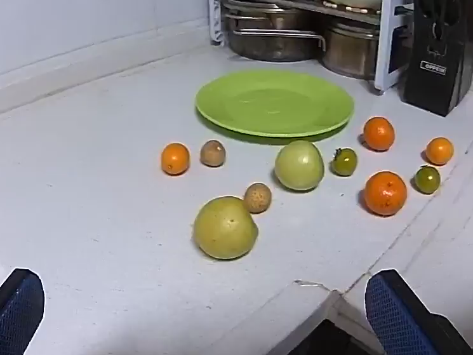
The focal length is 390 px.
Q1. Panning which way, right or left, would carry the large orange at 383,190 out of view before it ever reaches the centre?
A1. left

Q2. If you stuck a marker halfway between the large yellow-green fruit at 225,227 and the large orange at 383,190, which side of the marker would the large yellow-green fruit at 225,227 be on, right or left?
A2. left

